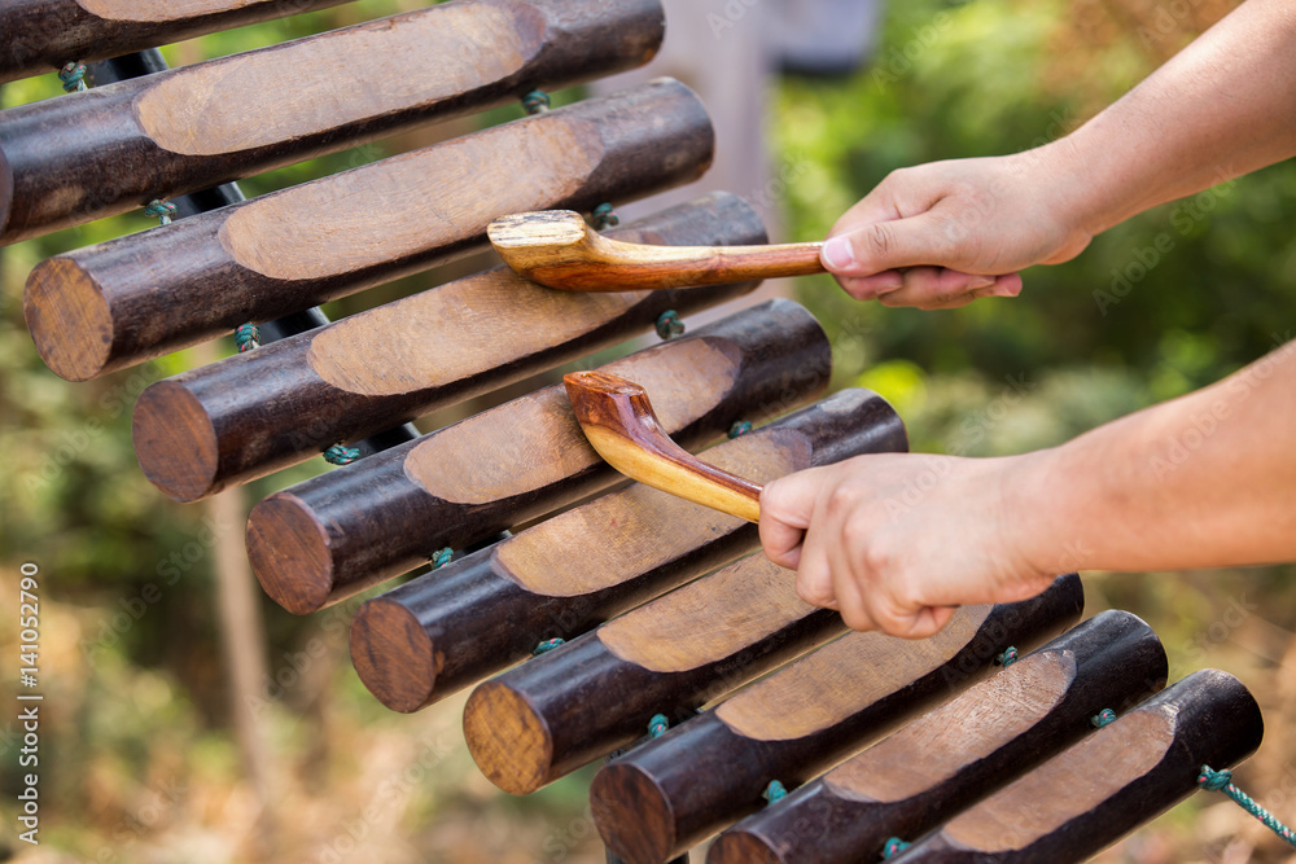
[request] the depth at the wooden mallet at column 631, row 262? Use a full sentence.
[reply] From where the picture was taken, the wooden mallet at column 631, row 262 is about 787 millimetres away.
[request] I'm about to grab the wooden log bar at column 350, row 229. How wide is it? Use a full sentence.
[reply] Edge to edge, the wooden log bar at column 350, row 229 spans 48 millimetres.
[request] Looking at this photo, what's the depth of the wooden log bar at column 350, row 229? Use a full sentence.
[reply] Measured from the camera, the wooden log bar at column 350, row 229 is 771 millimetres away.
